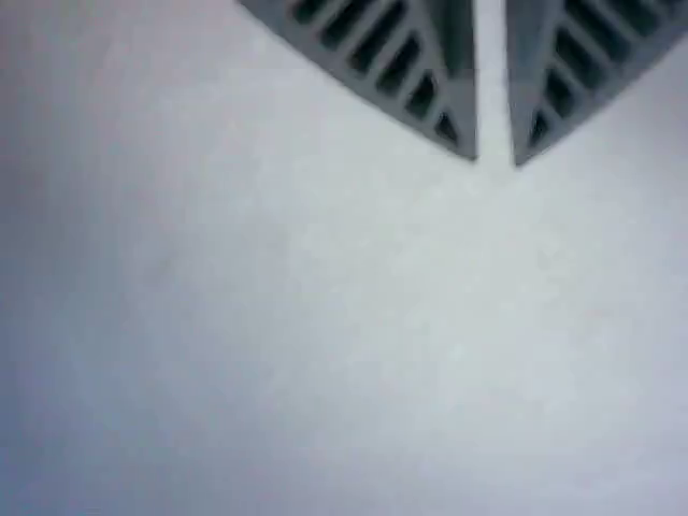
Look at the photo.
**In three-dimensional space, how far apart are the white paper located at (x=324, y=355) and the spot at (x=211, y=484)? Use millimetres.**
54 mm.

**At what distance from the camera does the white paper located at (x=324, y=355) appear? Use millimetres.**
172 mm.

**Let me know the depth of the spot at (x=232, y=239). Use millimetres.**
187 mm.

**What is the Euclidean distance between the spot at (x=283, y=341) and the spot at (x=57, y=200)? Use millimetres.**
104 mm.

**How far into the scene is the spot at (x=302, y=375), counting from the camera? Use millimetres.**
169 mm.

